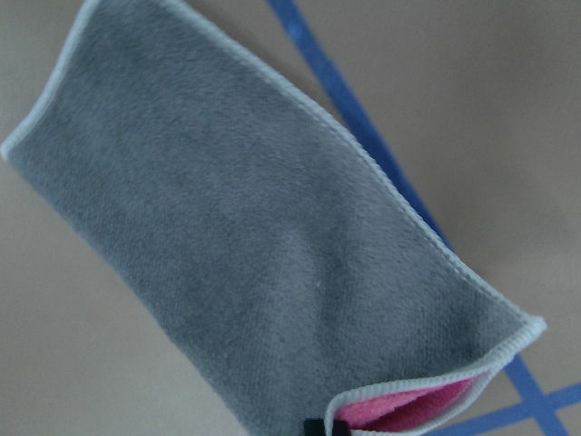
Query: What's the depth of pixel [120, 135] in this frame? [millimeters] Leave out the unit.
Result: 216
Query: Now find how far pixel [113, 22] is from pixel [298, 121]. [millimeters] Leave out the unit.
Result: 100
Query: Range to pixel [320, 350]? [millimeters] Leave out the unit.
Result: 206
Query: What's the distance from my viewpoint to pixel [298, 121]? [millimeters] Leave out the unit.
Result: 194
